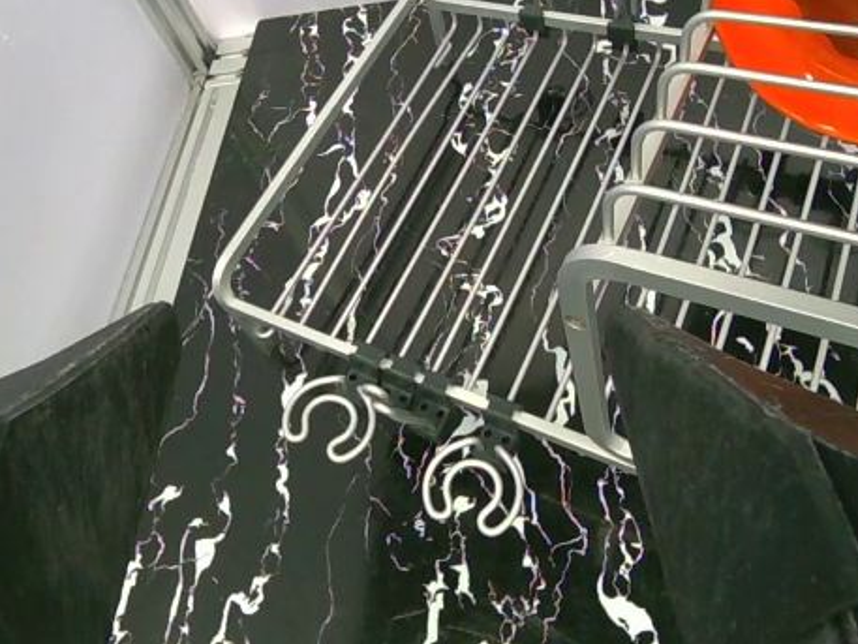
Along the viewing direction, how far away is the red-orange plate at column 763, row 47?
294 millimetres
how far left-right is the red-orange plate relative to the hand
right: 144 millimetres
